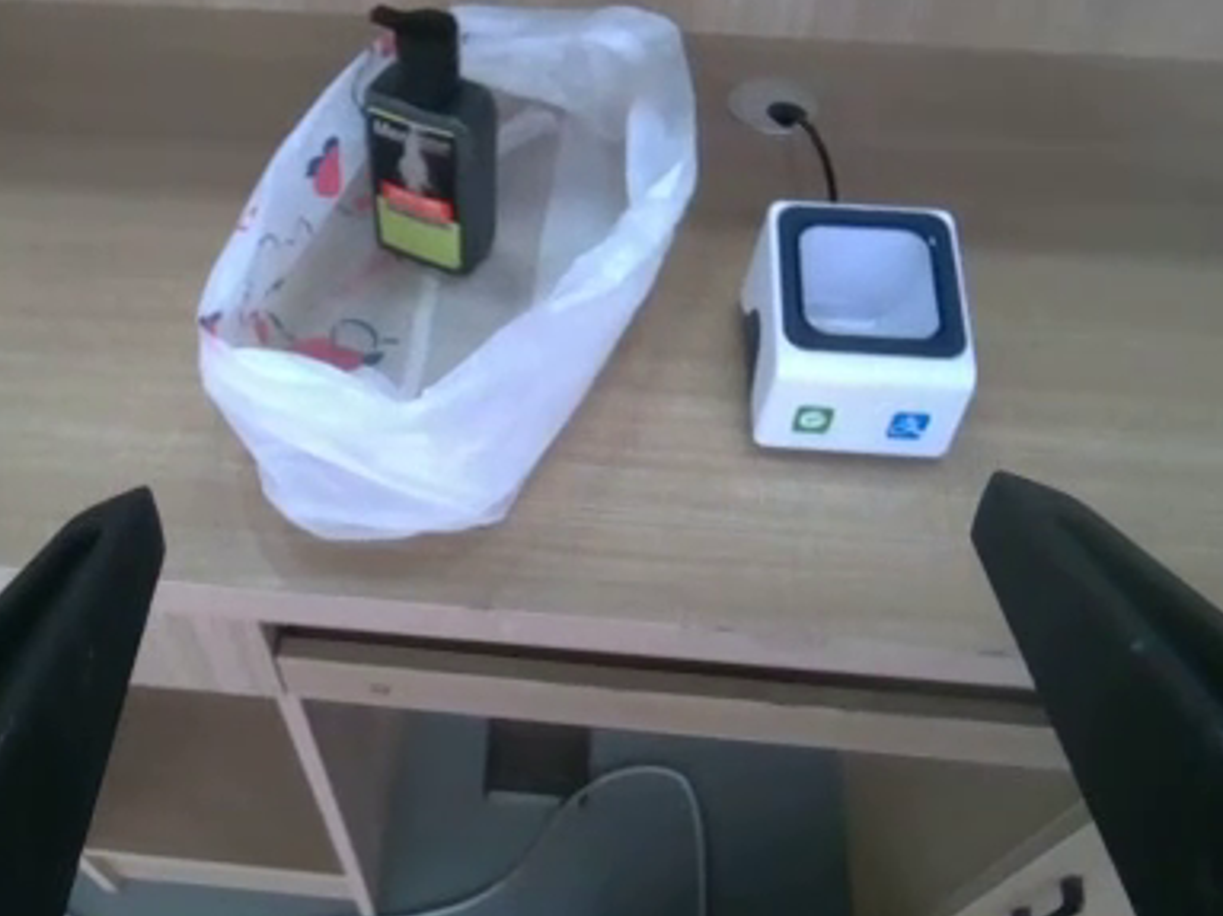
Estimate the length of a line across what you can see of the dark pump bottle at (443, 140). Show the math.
Actual span ≈ 6.6 cm
Opposite edges: (368, 140), (496, 140)
Apparent span = 496 - 368 = 128 px
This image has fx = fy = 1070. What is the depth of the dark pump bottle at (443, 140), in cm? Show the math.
Depth = focal length * actual span / apparent span = 1070 * 6.6 / 128 = 55.2 cm
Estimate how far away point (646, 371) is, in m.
0.564
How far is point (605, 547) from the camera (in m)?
0.503
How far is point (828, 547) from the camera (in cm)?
50.2
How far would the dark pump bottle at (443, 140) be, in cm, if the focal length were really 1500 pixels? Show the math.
Depth = focal length * actual span / apparent span = 1500 * 6.6 / 128 = 77.3 cm
